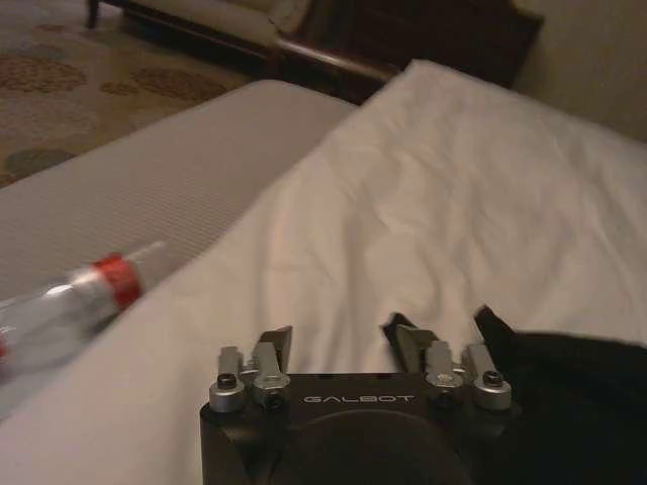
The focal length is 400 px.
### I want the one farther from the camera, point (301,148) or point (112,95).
point (112,95)

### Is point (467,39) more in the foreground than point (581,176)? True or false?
false

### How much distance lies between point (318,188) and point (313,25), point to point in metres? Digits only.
2.35

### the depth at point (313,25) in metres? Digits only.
2.43

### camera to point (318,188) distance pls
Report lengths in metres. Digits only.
0.46

